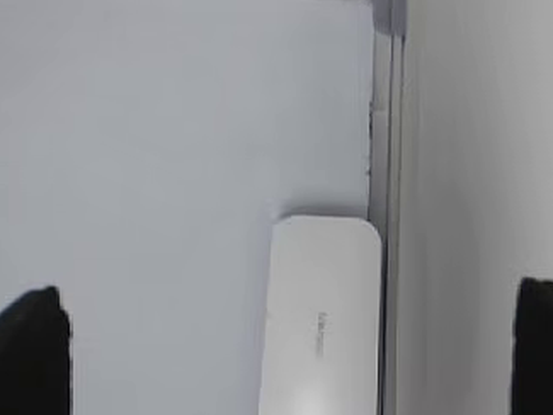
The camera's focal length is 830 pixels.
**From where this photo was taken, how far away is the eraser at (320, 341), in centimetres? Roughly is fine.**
47 cm.

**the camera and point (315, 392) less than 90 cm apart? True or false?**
true

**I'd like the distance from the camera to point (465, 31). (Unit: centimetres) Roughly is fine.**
Point (465, 31) sits about 52 cm away.

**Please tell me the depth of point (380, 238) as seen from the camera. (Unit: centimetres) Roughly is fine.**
Looks like 49 cm.

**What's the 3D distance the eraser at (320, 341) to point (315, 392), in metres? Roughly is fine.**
About 0.03 m, straight-line.

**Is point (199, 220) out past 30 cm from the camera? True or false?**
true

